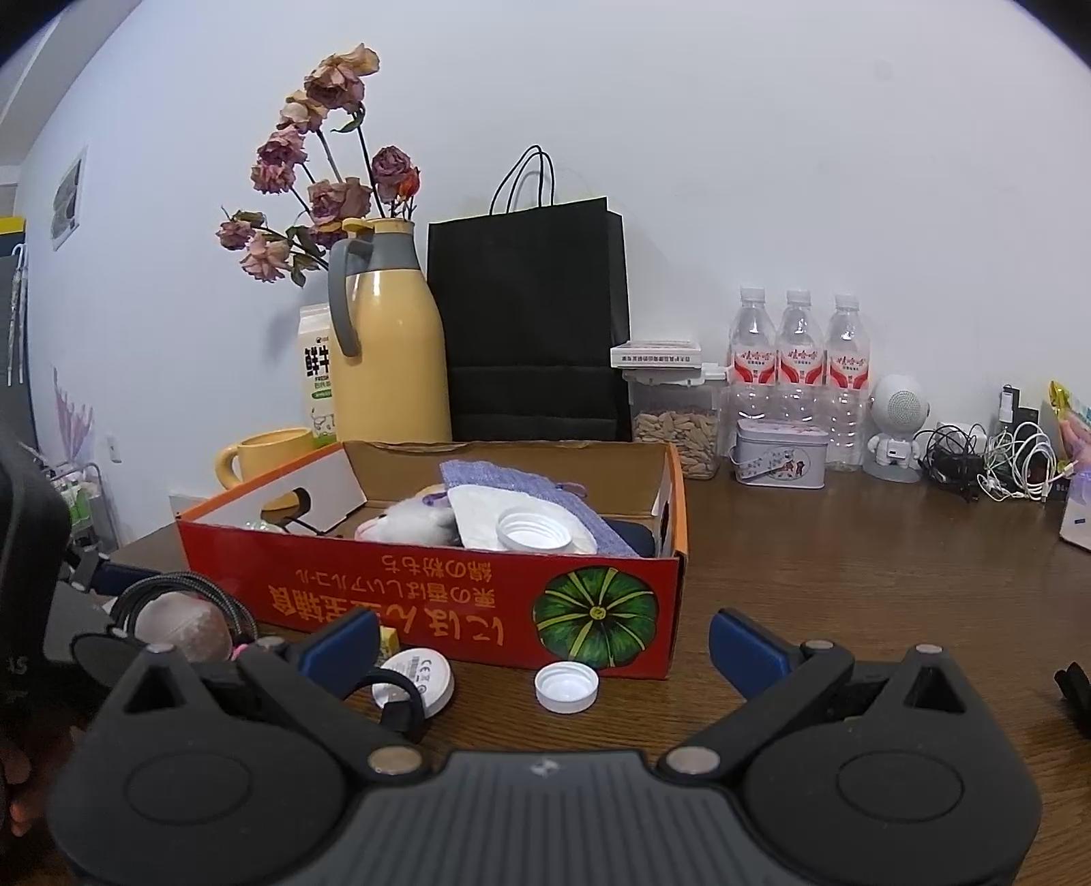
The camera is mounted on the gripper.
1. In this image, is the white lid located at (566, 687) narrower than 6 cm? Yes or no?
Yes.
2. Tell me how far into the scene the white soft toy located at (422, 521) sits, measured from the camera. Give it in centimeters. Reply in plain English.
29.2 cm.
3. Let me know the depth of the box located at (468, 604). Give it in centimeters. Reply in plain English.
The camera is 24.4 cm from the box located at (468, 604).
4. Work out how far the white soft toy located at (422, 521) is from the box located at (468, 604). Give it in centimeters. Reply in plain English.
Roughly 7.1 cm.
